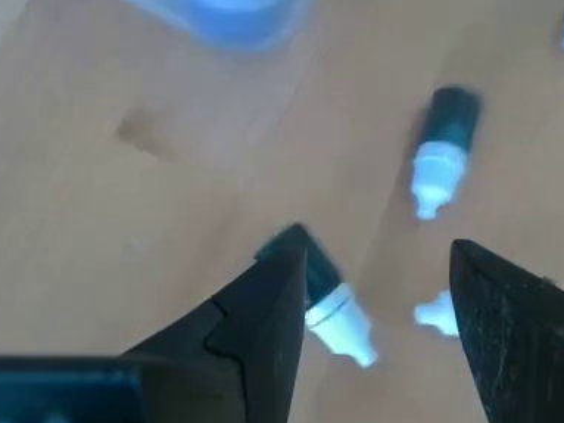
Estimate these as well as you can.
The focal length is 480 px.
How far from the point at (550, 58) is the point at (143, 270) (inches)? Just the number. 7.2
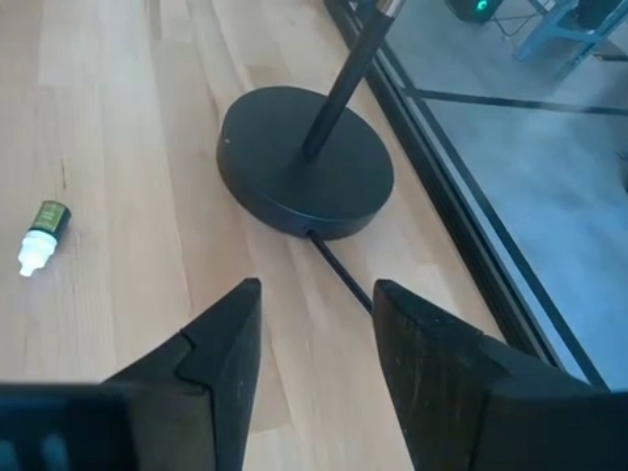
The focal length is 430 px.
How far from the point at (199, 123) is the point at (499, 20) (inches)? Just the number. 159.4
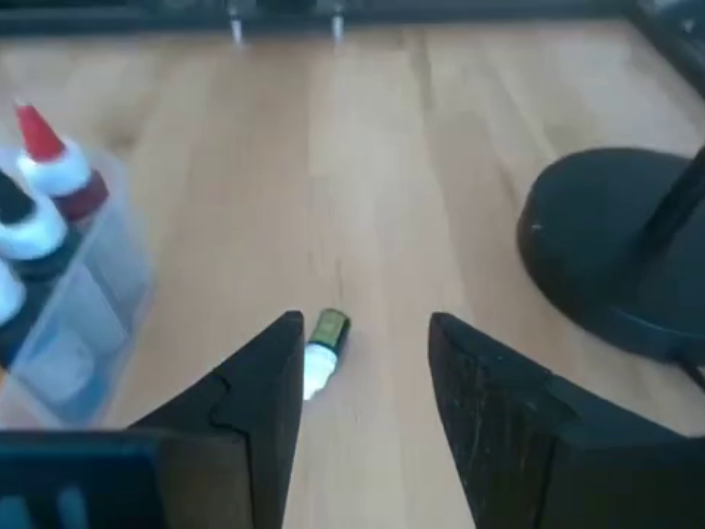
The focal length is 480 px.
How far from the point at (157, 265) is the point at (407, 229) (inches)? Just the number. 6.5
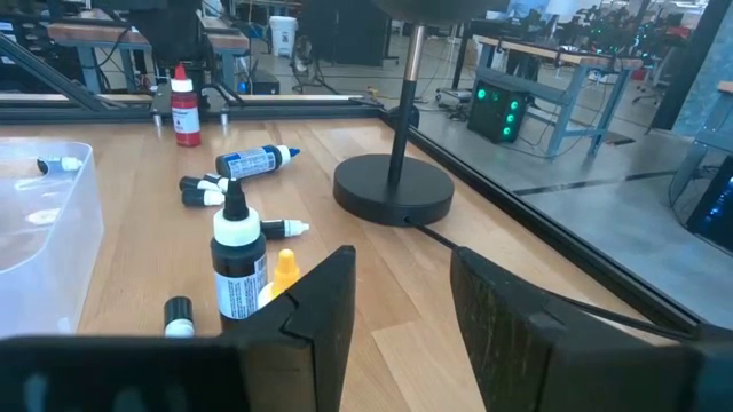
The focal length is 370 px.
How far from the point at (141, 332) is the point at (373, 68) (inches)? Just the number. 172.0
